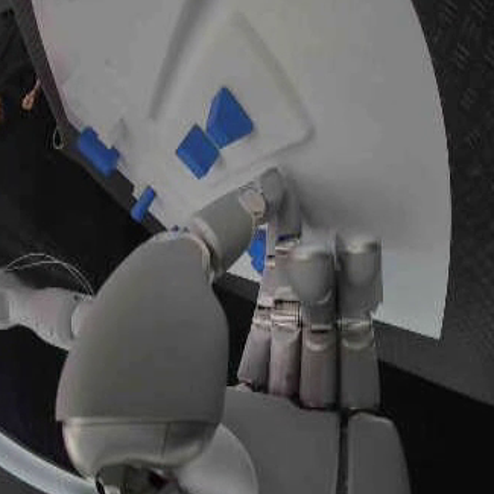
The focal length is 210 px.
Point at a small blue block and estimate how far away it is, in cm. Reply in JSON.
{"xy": [227, 122], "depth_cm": 8.1}
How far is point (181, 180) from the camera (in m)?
0.197
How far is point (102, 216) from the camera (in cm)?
69.3
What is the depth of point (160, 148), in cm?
17.1
